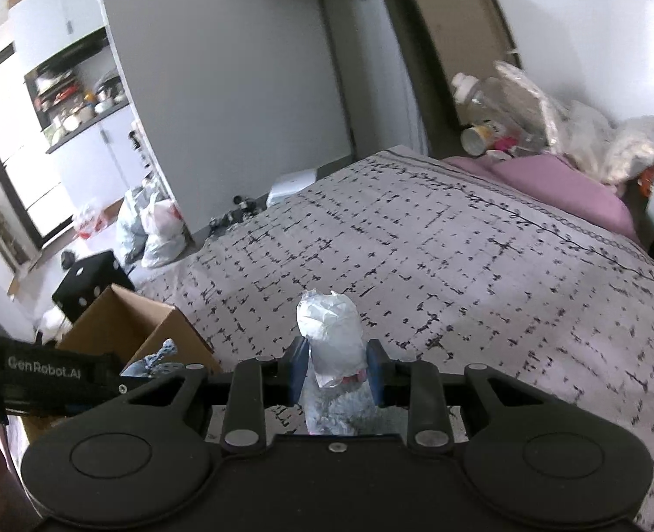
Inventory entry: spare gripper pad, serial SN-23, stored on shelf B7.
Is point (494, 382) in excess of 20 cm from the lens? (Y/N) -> N.
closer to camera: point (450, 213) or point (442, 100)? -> Point (450, 213).
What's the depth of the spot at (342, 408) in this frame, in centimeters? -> 17.3 cm.
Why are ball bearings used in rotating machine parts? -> They reduce friction by letting the parts roll against each other instead of sliding.
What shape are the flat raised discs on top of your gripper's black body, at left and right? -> Round
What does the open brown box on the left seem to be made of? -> Cardboard
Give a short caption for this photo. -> Robot gripper beside a patterned bed
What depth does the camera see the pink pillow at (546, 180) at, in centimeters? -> 38.9 cm.
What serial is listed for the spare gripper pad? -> SN-23
